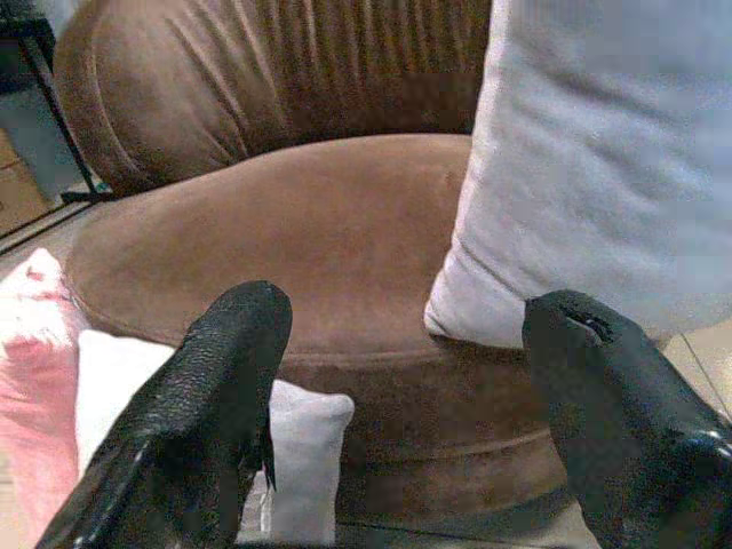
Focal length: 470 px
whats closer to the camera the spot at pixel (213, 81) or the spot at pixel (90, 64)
The spot at pixel (90, 64)

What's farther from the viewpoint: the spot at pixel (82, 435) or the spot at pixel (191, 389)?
The spot at pixel (82, 435)

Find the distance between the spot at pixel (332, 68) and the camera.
75.9 cm

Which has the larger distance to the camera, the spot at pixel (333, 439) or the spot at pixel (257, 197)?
The spot at pixel (257, 197)

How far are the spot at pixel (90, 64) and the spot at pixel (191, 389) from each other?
74.1 cm

